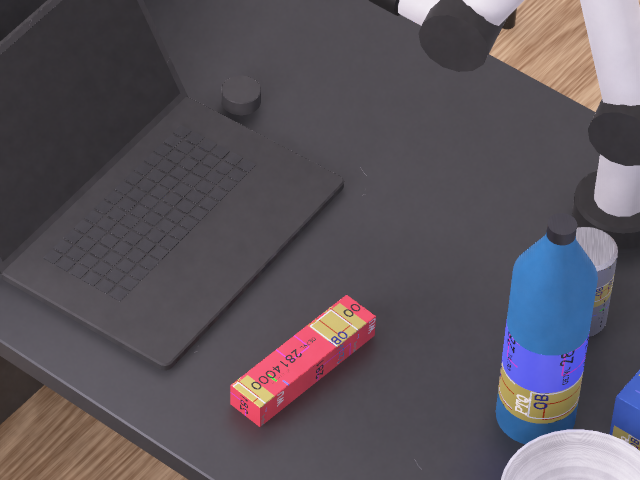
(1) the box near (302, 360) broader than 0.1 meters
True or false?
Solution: false
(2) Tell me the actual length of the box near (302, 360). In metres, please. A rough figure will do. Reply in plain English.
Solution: 0.2 meters or so.
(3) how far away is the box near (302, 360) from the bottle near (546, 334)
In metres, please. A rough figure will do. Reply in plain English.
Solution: approx 0.3 meters
